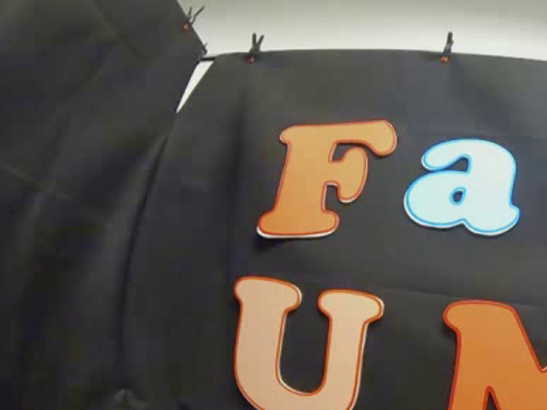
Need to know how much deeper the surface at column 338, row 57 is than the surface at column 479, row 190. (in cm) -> Roughly 50.2 centimeters.
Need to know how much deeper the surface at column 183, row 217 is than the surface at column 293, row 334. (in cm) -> Roughly 24.6 centimeters.
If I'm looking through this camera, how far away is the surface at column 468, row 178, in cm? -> Its depth is about 83.8 centimeters.
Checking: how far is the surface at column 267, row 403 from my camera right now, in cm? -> That's 74.9 centimeters.
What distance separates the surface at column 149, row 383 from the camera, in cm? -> The surface at column 149, row 383 sits about 84.0 centimeters away.
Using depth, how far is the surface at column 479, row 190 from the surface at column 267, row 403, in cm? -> I get 62.0 centimeters.
